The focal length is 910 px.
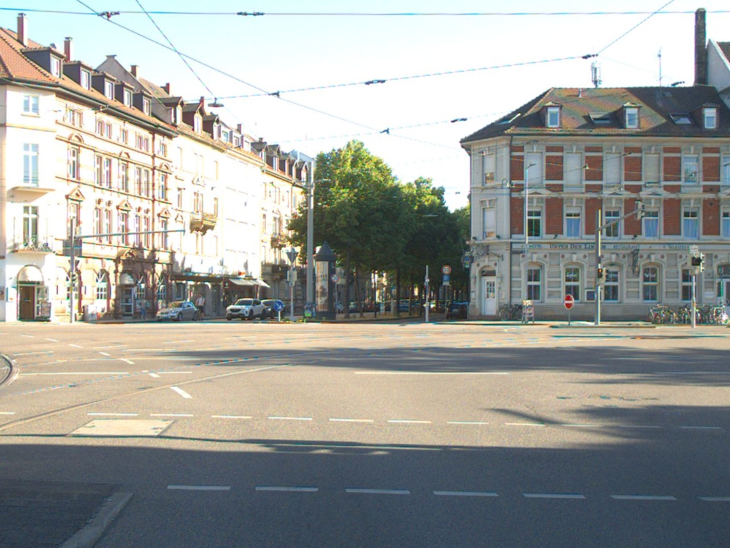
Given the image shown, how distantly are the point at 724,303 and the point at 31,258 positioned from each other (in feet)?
145

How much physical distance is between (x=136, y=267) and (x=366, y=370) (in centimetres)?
5482

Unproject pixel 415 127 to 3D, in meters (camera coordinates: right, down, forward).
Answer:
(1.31, -3.59, 23.63)

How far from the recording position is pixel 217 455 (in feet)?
27.0

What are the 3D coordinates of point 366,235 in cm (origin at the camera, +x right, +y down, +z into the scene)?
(9, -289, 7276)

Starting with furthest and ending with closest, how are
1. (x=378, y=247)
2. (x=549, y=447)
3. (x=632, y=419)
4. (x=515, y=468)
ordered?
1. (x=378, y=247)
2. (x=632, y=419)
3. (x=549, y=447)
4. (x=515, y=468)

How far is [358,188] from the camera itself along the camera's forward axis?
233 ft

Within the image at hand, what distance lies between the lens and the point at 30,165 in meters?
57.0

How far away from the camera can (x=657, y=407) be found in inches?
495

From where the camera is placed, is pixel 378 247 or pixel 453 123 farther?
pixel 378 247

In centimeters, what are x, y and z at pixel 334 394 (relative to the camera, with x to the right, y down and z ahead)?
(-44, 166, 1312)

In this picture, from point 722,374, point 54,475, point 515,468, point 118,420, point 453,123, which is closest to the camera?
point 54,475

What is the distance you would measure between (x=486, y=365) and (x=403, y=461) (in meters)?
10.5

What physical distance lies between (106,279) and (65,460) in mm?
60468

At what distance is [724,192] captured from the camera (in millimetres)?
59205

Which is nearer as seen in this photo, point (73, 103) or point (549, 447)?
point (549, 447)

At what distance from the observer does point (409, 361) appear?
1938cm

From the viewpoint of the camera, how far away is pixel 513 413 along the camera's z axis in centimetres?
1163

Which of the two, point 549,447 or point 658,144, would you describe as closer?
point 549,447

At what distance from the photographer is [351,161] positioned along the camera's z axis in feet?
232

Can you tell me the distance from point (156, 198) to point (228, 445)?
6637cm

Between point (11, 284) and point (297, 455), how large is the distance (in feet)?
172

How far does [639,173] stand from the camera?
5922cm
